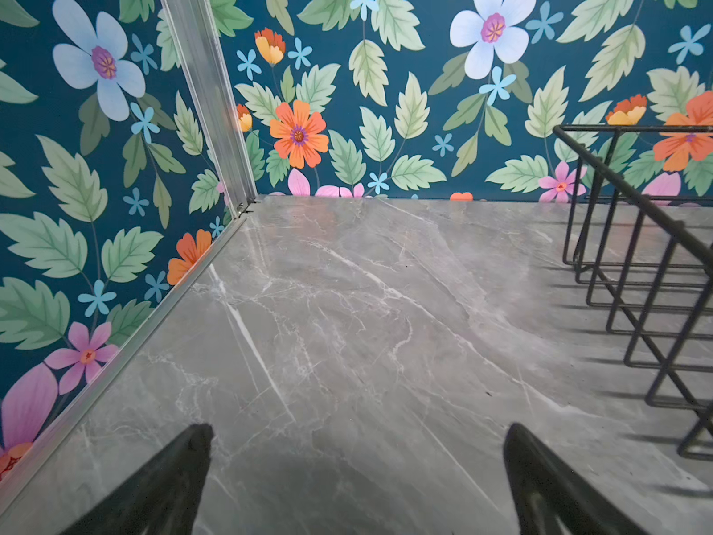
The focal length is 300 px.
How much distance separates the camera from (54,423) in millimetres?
258

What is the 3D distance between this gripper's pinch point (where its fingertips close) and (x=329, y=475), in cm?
10.0

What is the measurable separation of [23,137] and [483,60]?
44.7 centimetres

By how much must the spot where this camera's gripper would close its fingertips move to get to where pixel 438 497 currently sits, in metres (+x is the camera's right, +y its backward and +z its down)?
(0.045, -0.067, 0.065)

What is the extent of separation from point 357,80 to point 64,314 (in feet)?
1.282

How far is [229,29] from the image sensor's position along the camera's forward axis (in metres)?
0.380

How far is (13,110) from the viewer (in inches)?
8.98

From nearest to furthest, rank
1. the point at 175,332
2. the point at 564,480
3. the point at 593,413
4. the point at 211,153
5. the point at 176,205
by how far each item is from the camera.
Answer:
the point at 564,480, the point at 593,413, the point at 175,332, the point at 176,205, the point at 211,153

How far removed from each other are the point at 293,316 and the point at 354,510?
146mm

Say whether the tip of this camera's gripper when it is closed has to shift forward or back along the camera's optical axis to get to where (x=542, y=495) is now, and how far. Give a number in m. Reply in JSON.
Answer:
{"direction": "back", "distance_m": 0.026}

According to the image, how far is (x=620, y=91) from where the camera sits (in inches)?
13.75

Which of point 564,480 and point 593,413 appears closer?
point 564,480

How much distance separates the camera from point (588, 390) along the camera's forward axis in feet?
0.656

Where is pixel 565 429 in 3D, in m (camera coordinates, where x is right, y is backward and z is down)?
(0.129, -0.183, 0.094)

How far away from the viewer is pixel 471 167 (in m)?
0.422

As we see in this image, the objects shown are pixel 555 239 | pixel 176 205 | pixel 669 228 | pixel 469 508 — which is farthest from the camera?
pixel 176 205

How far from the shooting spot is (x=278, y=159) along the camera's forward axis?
46.7 cm

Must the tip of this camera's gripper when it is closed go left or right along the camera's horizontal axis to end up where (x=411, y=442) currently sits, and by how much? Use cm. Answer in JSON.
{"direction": "right", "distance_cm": 3.4}

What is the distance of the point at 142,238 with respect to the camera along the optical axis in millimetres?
341

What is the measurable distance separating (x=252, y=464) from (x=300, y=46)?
0.419m

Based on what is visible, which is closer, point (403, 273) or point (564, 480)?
point (564, 480)

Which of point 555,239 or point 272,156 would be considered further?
point 272,156

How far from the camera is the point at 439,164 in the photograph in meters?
0.427

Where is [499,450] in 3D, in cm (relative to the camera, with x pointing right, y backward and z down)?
(8.5, -17.6, 10.2)

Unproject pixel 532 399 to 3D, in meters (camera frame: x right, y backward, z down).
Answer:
(0.118, -0.198, 0.083)

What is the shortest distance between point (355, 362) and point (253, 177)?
0.375 meters

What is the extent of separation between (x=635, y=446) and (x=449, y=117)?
0.360 meters
